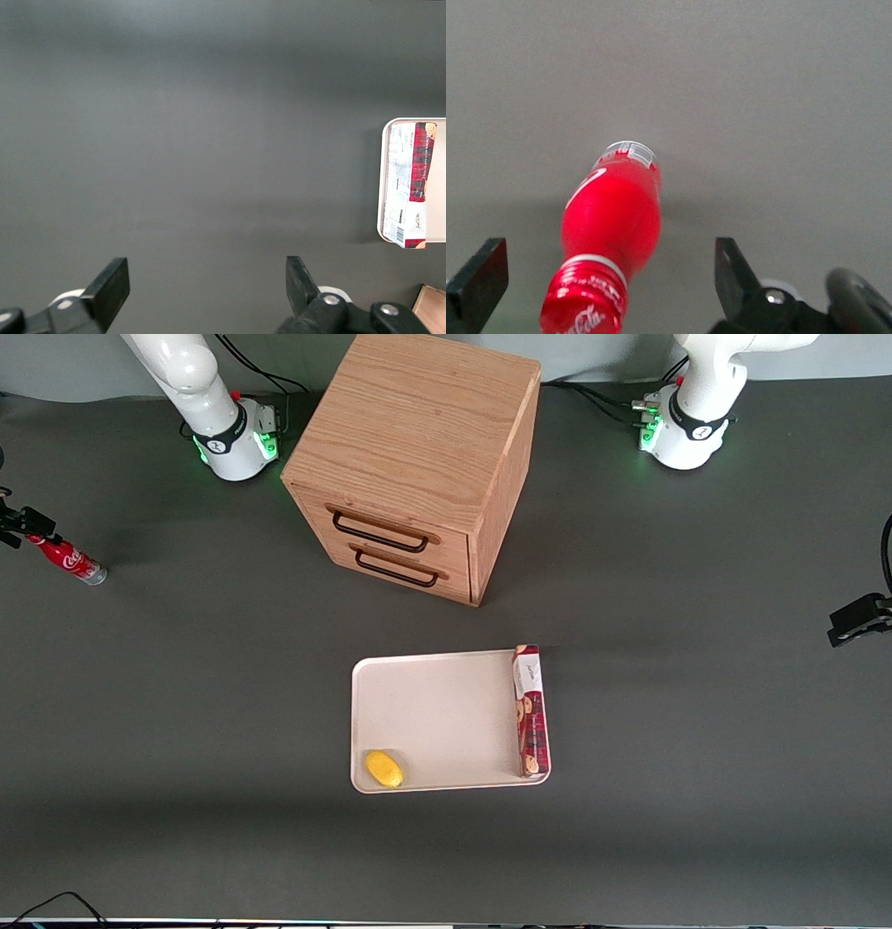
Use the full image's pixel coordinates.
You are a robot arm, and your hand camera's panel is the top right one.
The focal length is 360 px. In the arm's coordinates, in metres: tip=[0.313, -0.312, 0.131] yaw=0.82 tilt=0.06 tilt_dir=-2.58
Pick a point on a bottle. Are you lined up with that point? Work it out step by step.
Bottle: pixel (606, 255)
Spot straight below the gripper: (606, 244)
Offset right in the picture ≈ 0.003 m
Offset up in the picture ≈ 0.008 m, after correcting for the viewing angle (in raw pixels, the point is below the landing spot)
Picture right, in the arm's axes = (cos(yaw), sin(yaw)) = (cos(0.82), sin(0.82)) = (0.682, 0.731)
Picture up, in the arm's axes = (-sin(yaw), cos(yaw)) = (-0.731, 0.682)
Move = offset right × picture right + offset up × picture up = 0.003 × (0.682, 0.731) + 0.008 × (-0.731, 0.682) = (-0.004, 0.008) m
New position = tip + move = (0.313, -0.312) + (-0.004, 0.008) = (0.309, -0.304) m
Length of the move = √((-0.004)² + 0.008²) = 0.009 m
Lined up (within 0.02 m)? 0.009 < 0.02, so yes
